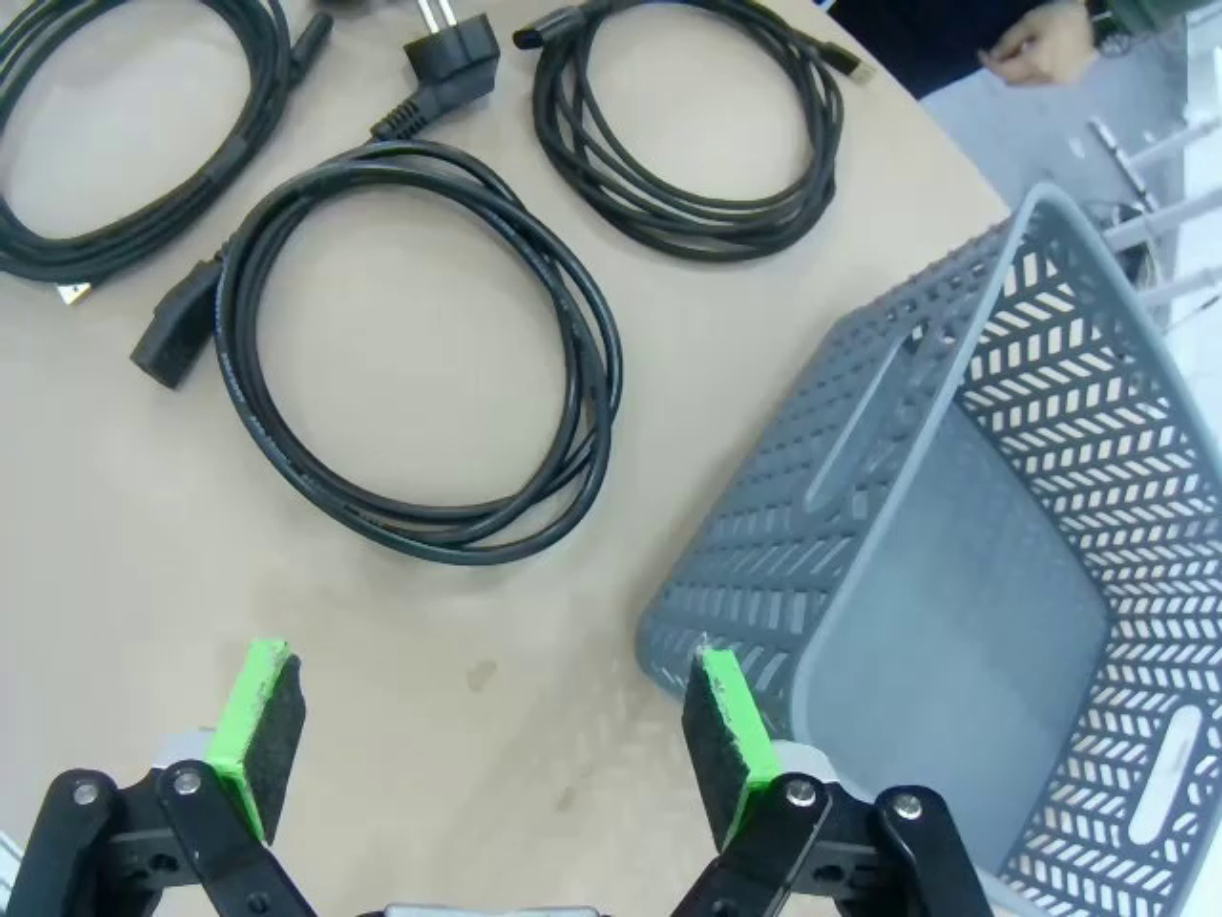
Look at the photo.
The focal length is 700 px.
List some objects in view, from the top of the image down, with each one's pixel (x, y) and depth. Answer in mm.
- coiled black cable: [275, 65], 231 mm
- coiled black cable: [571, 127], 275 mm
- coiled black cable: [560, 493], 262 mm
- gray plastic basket: [972, 554], 325 mm

